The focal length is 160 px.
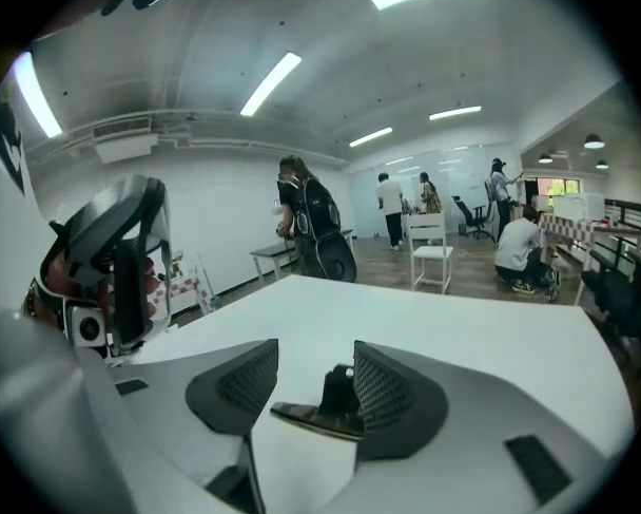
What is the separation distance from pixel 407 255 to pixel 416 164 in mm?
2929

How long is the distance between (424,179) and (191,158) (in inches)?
183.71

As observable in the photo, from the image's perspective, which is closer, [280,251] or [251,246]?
[280,251]

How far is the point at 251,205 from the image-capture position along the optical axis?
10.464ft

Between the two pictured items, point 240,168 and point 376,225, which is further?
point 376,225

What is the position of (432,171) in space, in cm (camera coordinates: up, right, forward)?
(233.3, 304.4, 355.3)

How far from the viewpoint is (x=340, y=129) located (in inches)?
153.97

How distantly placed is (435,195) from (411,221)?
2.39m

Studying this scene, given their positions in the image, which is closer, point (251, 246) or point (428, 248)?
point (428, 248)

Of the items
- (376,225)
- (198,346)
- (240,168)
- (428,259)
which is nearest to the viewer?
(198,346)

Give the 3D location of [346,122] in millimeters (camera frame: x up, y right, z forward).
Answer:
(3694, 725, 3659)

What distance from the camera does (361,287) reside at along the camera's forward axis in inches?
18.05

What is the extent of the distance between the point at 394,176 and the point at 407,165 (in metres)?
0.50

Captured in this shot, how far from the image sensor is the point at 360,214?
544.0 centimetres

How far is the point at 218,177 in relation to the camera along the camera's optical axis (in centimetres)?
266.0

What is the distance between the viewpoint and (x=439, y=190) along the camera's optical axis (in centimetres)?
362.3

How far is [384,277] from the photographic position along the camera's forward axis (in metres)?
2.18

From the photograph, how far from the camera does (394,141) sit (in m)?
3.87

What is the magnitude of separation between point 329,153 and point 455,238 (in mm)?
4206

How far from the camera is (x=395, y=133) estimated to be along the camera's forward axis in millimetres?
3723

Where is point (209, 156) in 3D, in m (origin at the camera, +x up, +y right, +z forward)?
(1.995, -2.170, 2.469)

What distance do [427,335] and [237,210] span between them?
350.3cm

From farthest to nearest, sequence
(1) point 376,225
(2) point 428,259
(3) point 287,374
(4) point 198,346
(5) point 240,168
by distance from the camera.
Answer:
(1) point 376,225, (5) point 240,168, (2) point 428,259, (4) point 198,346, (3) point 287,374
